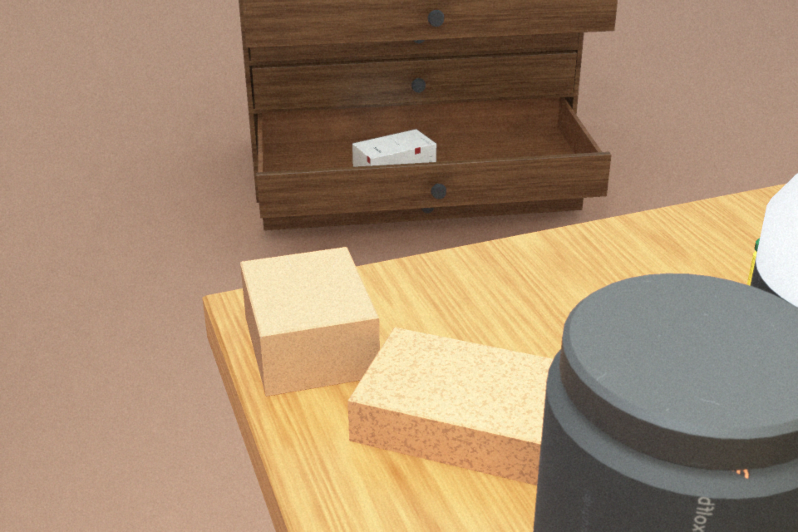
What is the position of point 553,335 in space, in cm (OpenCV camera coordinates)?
(7.7, 3.4, 50.2)

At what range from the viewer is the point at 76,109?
2.499 m

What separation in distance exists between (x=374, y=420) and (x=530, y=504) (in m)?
0.073

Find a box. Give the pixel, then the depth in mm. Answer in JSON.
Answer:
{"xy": [309, 320], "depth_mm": 453}

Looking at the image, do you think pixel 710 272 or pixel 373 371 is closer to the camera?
pixel 373 371

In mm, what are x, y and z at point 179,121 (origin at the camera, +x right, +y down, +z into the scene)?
(-526, -346, 2429)

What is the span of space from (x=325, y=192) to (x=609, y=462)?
4.970 ft

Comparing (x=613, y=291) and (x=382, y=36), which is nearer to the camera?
(x=613, y=291)

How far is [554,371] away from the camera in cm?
31.7

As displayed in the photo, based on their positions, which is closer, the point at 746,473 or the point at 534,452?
the point at 746,473

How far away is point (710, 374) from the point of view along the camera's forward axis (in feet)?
0.940

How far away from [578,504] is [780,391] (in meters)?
0.067

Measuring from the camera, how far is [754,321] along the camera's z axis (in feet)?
1.014

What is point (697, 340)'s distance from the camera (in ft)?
0.986

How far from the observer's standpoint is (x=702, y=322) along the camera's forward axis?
0.308 metres

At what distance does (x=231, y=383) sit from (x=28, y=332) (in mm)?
1313

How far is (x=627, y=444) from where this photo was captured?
28.0 centimetres

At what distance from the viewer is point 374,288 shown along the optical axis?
1.773 feet
